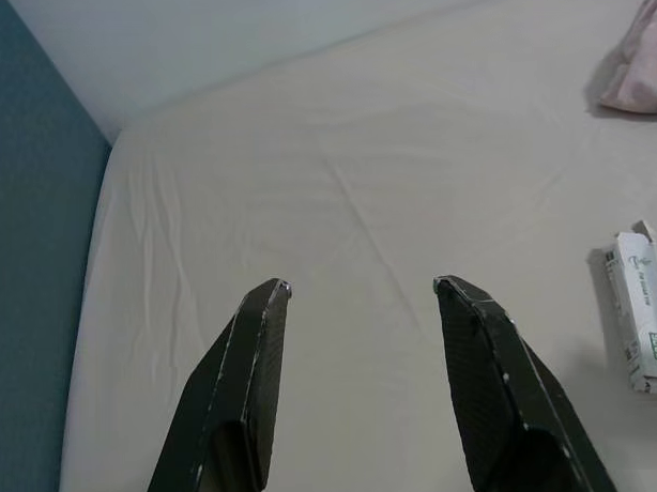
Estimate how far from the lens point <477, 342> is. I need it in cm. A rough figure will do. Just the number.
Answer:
8
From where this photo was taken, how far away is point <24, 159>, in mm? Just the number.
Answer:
564
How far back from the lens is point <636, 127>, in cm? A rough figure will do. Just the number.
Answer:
52
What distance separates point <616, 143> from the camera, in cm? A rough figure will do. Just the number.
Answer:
51
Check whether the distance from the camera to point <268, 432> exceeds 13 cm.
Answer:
no
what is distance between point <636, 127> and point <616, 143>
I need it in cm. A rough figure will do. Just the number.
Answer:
4
